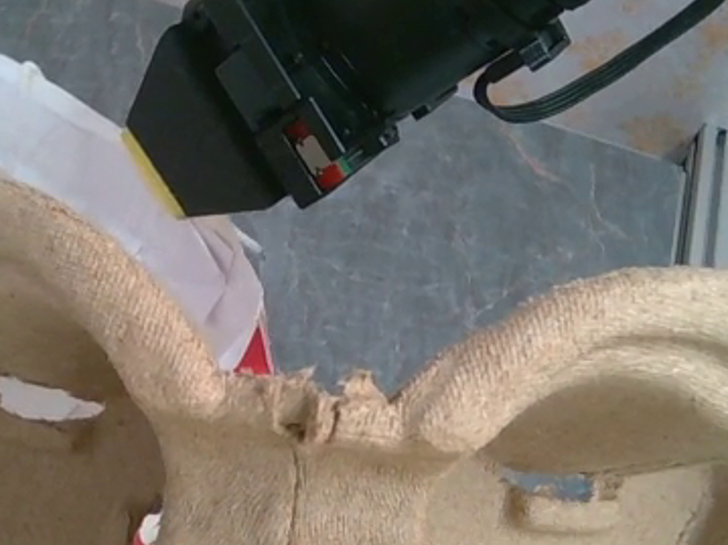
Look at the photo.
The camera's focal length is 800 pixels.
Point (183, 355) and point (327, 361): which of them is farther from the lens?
Point (327, 361)
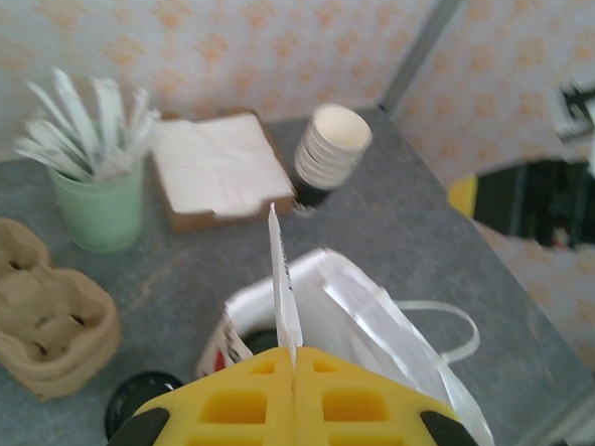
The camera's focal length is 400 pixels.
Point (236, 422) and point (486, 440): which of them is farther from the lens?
Point (486, 440)
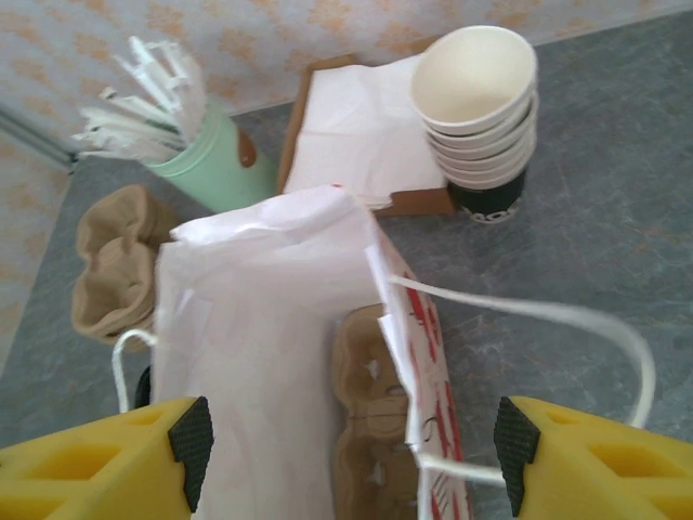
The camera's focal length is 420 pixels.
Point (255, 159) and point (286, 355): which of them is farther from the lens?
Point (255, 159)
